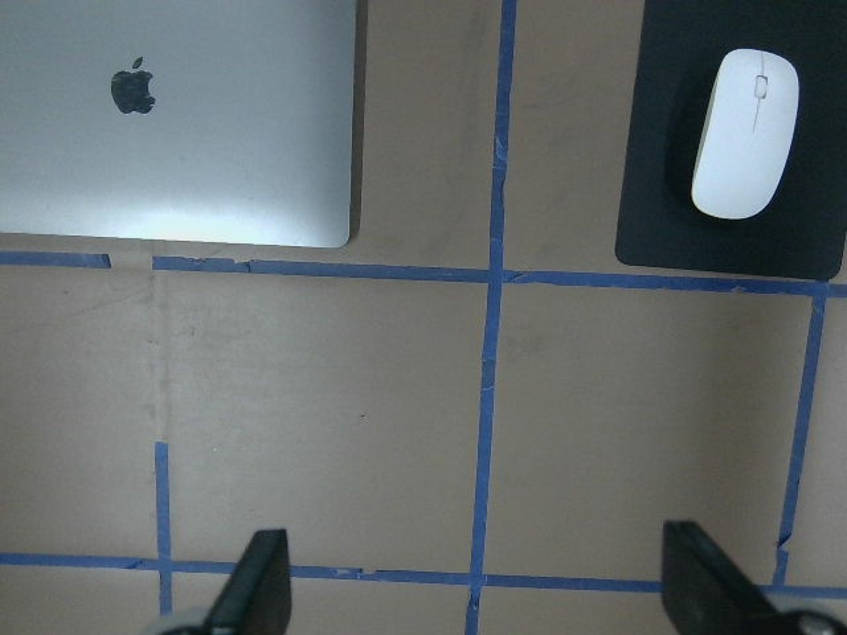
In which lateral direction, left or right, does the white mouse sit relative to the gripper? Answer in JSON.
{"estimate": "right"}
Check: the silver-grey notebook lies to the left of the end effector? Answer in JSON.
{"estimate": true}
Determine if the end effector, advanced 20 centimetres along its pointing direction, would still be short of the silver-grey notebook. Answer in JSON.
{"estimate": true}
Teleop check — nudging the hand 18 centimetres forward, would it still be short of the white mouse? Answer in JSON.
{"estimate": true}
What is the up/down distance the TCP must travel in the tool frame to align with the silver-grey notebook? [centimeters] Answer in JSON. Count down as positive.
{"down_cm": -16}
